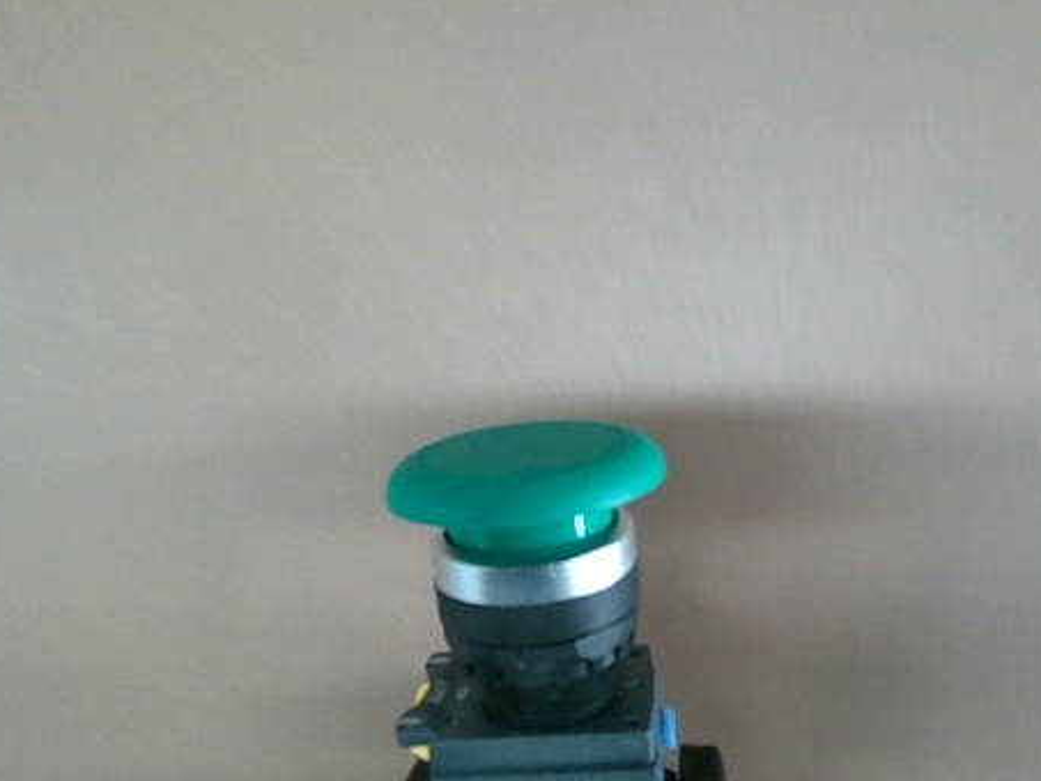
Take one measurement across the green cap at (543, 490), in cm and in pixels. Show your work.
Real size: about 3.9 cm
Edges: (392, 510), (666, 475)
Apparent size = sqrt((666 - 392)^2 + (510 - 475)^2) = 276 px
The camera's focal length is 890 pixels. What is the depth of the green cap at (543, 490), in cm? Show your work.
Distance from the camera = focal length * real size / apparent size = 890 * 3.9 / 276 = 12.6 cm
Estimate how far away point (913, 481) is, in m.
0.21
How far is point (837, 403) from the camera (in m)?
0.21
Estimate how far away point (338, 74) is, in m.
0.21
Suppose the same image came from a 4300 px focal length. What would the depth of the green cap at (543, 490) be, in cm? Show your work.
Distance from the camera = focal length * real size / apparent size = 4300 * 3.9 / 276 = 60.8 cm
